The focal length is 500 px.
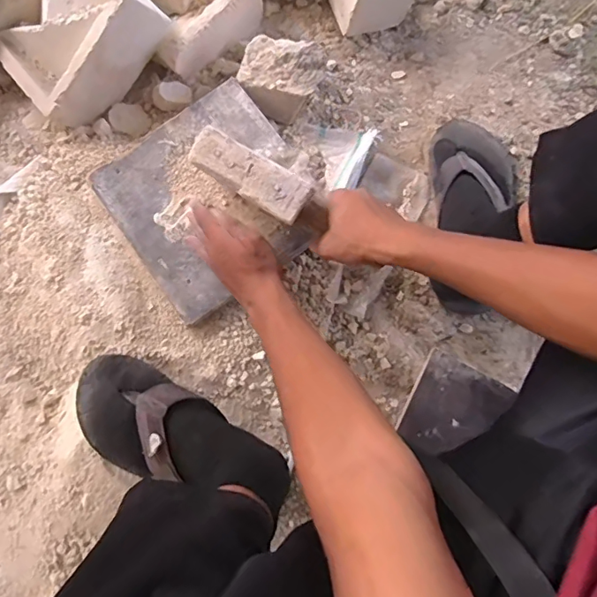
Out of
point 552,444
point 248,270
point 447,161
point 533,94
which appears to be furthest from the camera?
point 533,94

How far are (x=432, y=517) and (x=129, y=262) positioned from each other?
0.458m

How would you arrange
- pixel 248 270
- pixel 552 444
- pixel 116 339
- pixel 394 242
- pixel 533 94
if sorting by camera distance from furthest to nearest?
pixel 533 94 > pixel 116 339 > pixel 248 270 > pixel 394 242 > pixel 552 444

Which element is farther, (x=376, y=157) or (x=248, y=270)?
(x=376, y=157)

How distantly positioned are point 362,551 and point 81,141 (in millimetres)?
621

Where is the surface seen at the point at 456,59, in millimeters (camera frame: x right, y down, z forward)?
(243, -373, 755)

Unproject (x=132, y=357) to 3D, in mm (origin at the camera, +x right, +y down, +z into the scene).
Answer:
(-203, 69, 598)

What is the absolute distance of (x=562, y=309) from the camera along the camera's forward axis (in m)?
0.392

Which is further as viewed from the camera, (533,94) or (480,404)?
(533,94)

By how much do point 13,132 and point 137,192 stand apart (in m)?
0.238

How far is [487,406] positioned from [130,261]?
453 millimetres

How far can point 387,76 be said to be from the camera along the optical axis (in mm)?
752

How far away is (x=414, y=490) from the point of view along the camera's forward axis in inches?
13.18

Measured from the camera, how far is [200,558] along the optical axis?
1.020ft

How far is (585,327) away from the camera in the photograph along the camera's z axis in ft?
1.264

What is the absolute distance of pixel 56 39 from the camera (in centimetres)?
61.9

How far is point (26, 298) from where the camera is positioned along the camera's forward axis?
61.7 centimetres

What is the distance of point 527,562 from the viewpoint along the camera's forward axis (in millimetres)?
333

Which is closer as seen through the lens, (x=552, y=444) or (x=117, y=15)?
(x=552, y=444)

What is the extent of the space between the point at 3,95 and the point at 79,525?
0.606 m

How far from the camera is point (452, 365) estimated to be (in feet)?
1.912

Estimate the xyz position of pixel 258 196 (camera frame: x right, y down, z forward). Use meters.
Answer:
(-0.044, -0.112, 0.526)

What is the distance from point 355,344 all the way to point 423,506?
38.0 cm
